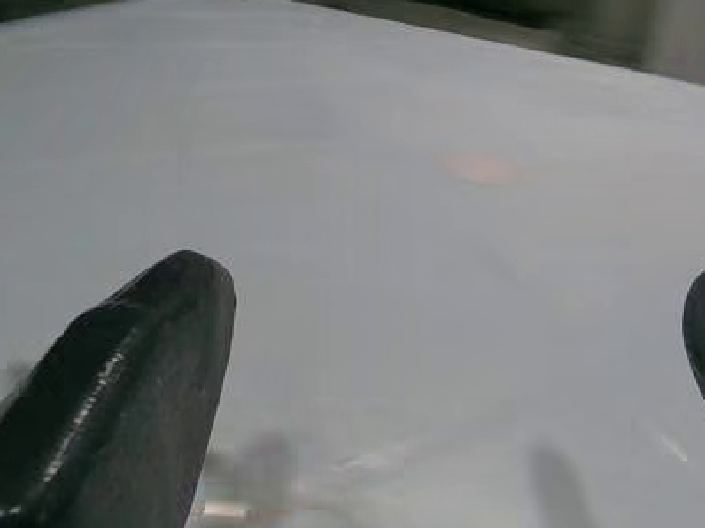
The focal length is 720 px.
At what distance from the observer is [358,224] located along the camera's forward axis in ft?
1.098

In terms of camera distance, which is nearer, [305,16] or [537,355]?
[537,355]

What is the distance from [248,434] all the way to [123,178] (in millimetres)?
183

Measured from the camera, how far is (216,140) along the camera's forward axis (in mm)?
404

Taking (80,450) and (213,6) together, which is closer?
(80,450)

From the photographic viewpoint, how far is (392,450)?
208mm

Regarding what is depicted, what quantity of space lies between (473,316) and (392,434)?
7.8 centimetres

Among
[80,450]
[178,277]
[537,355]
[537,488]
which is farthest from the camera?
[537,355]

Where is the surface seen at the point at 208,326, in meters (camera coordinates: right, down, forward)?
(-0.018, 0.008, 0.092)

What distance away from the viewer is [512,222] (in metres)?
0.361

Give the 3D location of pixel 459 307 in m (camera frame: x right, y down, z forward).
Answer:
(0.042, 0.017, 0.282)

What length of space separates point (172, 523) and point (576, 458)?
16.2 cm

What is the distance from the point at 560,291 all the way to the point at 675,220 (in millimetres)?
134

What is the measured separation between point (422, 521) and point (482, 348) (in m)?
0.085

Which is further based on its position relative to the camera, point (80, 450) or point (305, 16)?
point (305, 16)

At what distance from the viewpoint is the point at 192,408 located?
86mm

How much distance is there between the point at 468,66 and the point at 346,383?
0.522m

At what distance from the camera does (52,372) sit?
69mm

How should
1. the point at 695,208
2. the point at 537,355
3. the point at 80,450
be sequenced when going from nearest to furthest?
the point at 80,450
the point at 537,355
the point at 695,208

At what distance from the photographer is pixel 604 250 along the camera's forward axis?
34.7 centimetres

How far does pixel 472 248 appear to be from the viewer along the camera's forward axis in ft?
1.077

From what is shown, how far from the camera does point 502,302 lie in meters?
0.289

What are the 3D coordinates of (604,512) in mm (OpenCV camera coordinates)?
(70, 69, 196)
